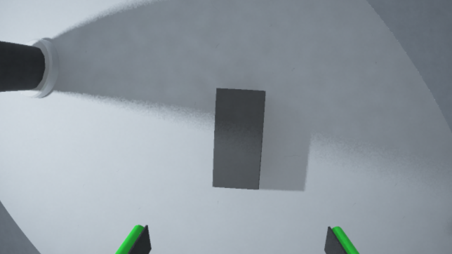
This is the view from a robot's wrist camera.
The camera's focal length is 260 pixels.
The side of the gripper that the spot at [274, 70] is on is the right.
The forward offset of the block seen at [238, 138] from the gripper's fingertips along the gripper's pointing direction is 5.9 inches.
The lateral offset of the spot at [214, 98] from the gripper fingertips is 1.1 inches to the left.
